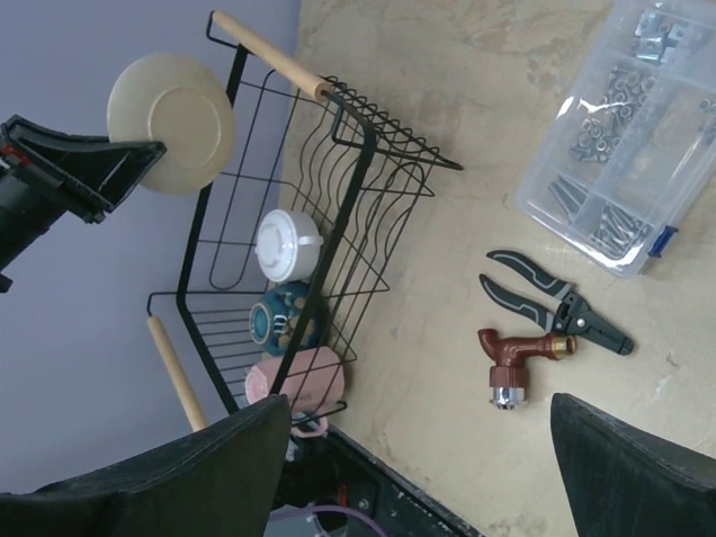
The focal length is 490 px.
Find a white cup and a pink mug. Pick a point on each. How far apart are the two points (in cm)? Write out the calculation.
White cup: at (287, 235), depth ≈ 69.6 cm
Pink mug: at (318, 399), depth ≈ 66.4 cm
Gap across the image ≈ 23.0 cm
Depth gap = 69.6 - 66.4 = 3.2 cm
Straight-line distance = √(gap across the image² + depth gap²) = √(23.0² + 3.2²) = 23.2 cm
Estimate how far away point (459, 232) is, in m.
0.566
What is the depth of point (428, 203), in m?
0.602
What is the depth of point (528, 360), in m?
0.503
